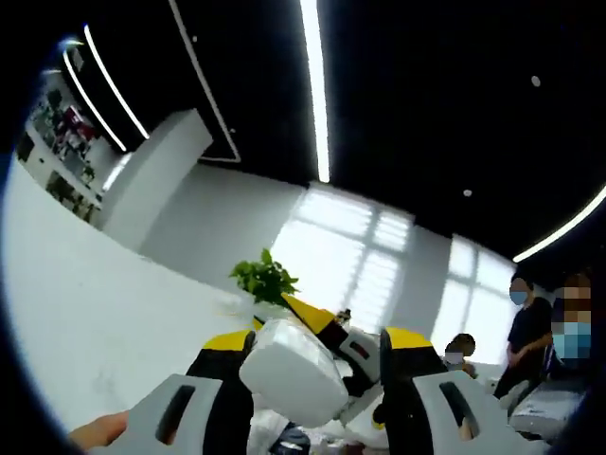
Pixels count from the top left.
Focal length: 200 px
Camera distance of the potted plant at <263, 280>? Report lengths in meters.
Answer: roughly 0.95 meters
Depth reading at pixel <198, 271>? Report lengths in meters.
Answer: roughly 2.53 meters
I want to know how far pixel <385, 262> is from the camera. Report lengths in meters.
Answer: roughly 2.53 meters
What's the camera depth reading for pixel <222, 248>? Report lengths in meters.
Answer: roughly 2.65 meters
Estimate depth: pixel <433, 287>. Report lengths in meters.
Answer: roughly 2.31 meters
